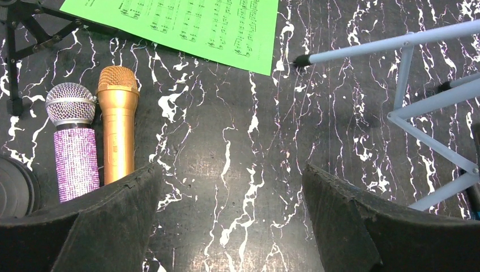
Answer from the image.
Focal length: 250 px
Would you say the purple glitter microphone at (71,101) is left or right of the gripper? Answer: left
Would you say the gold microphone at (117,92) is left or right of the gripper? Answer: left
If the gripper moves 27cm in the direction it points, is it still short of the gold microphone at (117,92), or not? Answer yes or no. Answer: no
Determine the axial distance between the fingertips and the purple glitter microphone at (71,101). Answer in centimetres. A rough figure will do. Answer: about 12cm
